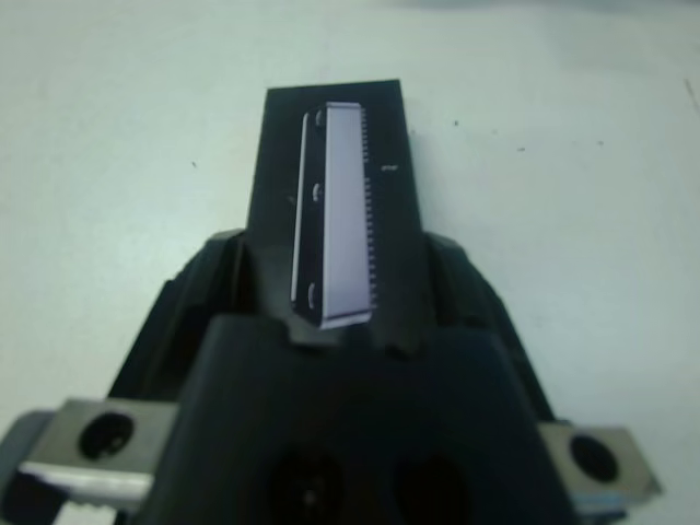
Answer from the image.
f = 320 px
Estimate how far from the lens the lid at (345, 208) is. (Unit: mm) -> 104 millimeters
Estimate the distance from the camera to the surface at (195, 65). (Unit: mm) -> 180 millimeters
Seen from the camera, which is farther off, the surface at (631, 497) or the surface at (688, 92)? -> the surface at (688, 92)
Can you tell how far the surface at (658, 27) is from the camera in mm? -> 181 millimeters
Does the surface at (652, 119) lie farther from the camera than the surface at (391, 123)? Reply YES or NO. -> YES
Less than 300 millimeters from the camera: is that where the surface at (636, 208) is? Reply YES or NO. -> YES
